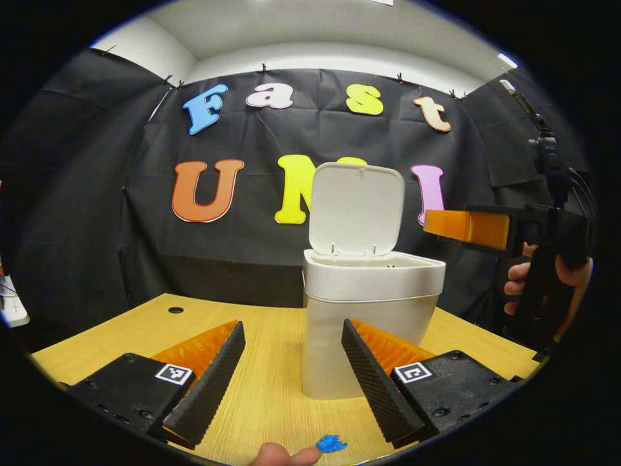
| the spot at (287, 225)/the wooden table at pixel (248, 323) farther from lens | spot at (287, 225) |
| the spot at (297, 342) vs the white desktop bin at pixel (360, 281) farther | spot at (297, 342) |
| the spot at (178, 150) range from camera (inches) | 26.3 |
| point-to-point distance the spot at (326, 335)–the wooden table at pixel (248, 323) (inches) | 15.5 |
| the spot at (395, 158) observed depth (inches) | 29.2 |
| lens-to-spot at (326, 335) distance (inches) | 8.5 |
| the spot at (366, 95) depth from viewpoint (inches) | 28.4 |
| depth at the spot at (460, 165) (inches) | 27.8 |
